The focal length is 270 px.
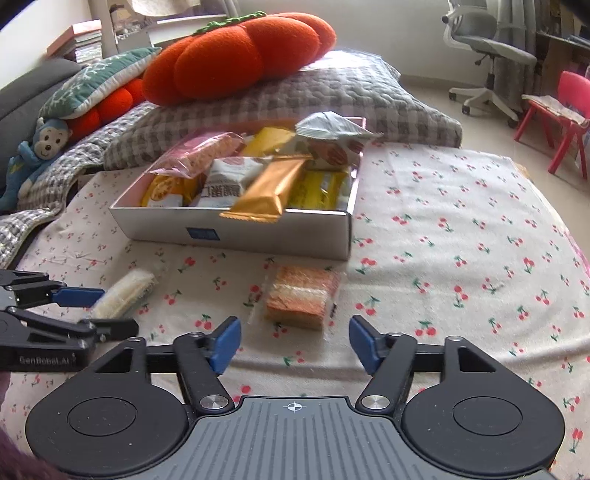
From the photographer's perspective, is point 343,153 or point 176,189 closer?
point 343,153

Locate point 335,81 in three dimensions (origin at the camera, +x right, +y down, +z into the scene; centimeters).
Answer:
(6.2, -27.1, 36.6)

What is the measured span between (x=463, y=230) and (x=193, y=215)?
0.780ft

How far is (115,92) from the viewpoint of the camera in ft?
1.822

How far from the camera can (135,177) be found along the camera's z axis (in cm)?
40.5

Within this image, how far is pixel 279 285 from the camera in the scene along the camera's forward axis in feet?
0.581

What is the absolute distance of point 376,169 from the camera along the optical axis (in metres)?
0.300

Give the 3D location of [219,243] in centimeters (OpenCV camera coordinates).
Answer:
(-6.6, -1.0, 23.3)

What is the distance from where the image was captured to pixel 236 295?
203 mm

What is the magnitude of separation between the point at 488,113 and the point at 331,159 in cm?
178.1

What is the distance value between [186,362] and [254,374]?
0.309 feet

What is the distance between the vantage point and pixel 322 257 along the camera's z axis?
213 millimetres

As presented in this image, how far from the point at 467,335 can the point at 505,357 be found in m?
0.034

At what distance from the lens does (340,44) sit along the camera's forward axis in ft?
5.248

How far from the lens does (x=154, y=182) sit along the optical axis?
0.916 feet

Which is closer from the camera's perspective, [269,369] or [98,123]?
[269,369]

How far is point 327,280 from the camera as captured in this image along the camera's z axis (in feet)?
0.581

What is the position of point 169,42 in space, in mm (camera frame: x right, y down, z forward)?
(-728, -1221, 1102)

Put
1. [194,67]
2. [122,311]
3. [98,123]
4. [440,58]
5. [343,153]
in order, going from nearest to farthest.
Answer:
[122,311] → [343,153] → [194,67] → [98,123] → [440,58]

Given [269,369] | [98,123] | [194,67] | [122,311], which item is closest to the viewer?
[269,369]

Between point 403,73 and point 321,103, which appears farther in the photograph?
point 403,73

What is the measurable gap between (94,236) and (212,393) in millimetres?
358

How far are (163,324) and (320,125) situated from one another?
0.207 meters
